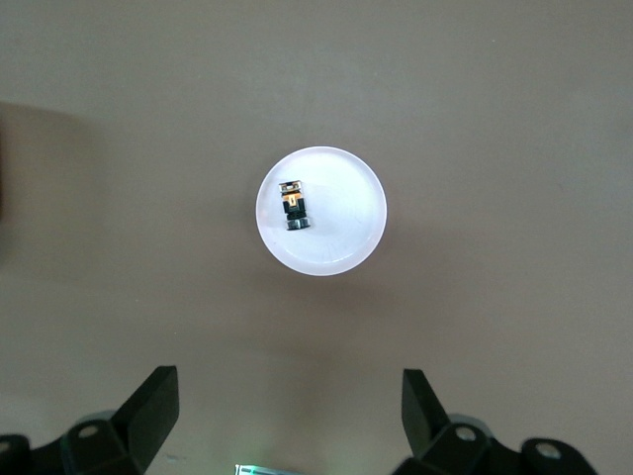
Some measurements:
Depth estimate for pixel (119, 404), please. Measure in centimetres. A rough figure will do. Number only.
64
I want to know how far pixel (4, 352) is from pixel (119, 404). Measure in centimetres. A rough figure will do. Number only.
20
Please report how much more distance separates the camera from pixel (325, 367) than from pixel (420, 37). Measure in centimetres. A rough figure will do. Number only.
11
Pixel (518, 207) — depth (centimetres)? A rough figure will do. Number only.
55
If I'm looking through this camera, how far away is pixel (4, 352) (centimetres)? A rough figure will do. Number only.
63
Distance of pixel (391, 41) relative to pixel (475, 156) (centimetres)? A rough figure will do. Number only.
19
